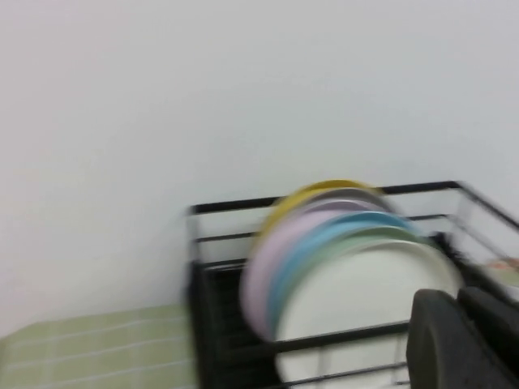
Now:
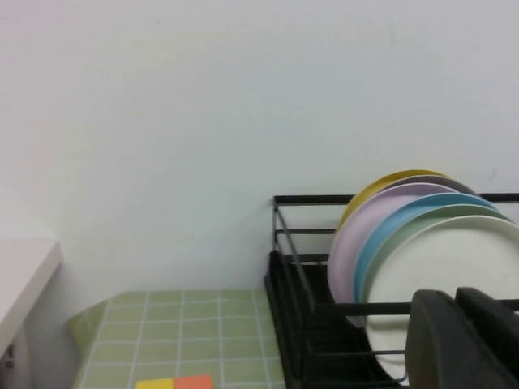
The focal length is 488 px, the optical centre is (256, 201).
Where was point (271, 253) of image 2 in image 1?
[189, 263]
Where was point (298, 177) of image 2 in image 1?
[212, 184]
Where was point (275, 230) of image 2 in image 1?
[191, 241]
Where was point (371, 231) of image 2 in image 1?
[288, 255]
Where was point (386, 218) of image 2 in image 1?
[302, 241]
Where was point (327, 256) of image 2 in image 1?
[248, 260]
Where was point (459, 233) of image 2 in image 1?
[375, 253]
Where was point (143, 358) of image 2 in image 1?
out of view
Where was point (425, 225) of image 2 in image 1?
[341, 249]
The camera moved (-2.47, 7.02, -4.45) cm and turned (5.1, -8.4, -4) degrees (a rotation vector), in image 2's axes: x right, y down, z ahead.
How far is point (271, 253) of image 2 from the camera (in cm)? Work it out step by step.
In image 1: (189, 263)
Lens distortion: small
Corrected for the turn = (189, 263) rotated by (-5.1, 8.4, 4) degrees = (255, 305)
Disparity in y = 305 - 253 = 52 px
Pixels from centre = 305 - 201 = 104 px
Depth = (focal length * move down - pixels from centre * move ahead) / disparity = (488 * 7.02 - 104 * (-4.45)) / 52 = (3425.76 - (-462.8)) / 52 = 3888.56 / 52 = 74.8 cm
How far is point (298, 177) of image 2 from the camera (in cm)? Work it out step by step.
In image 1: (212, 184)
Lens distortion: small
Corrected for the turn = (212, 184) rotated by (-5.1, 8.4, 4) degrees = (283, 227)
Disparity in y = 227 - 177 = 50 px
Pixels from centre = 227 - 201 = 26 px
Depth = (focal length * move down - pixels from centre * move ahead) / disparity = (488 * 7.02 - 26 * (-4.45)) / 50 = (3425.76 - (-115.7)) / 50 = 3541.46 / 50 = 70.8 cm
